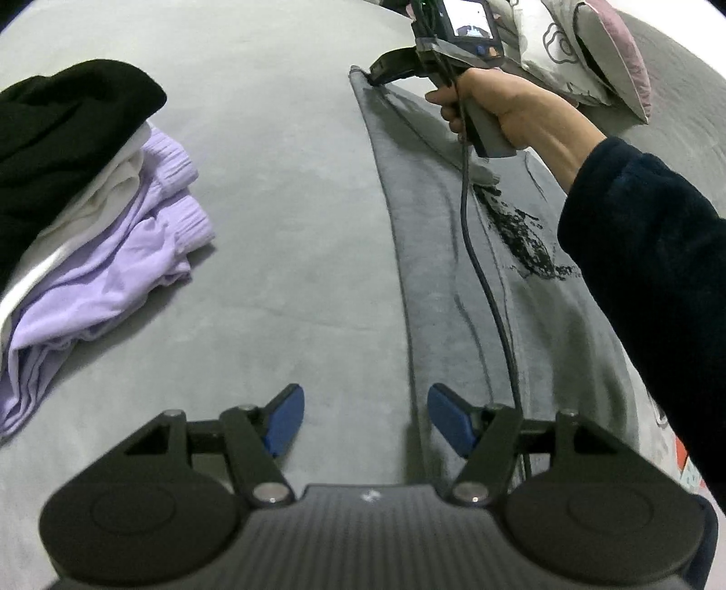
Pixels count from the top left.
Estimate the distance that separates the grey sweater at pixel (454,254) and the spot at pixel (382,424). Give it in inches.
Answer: Around 5.7 in.
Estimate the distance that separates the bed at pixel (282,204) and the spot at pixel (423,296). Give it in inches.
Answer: Around 4.5 in.
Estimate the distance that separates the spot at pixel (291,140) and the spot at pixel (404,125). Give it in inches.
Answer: Around 5.8 in.
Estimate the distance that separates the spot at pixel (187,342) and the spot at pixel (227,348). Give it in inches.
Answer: Around 0.8 in.
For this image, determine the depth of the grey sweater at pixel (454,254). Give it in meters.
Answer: Somewhere near 0.255 m.
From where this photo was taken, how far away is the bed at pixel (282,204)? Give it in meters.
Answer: Depth: 0.216 m.
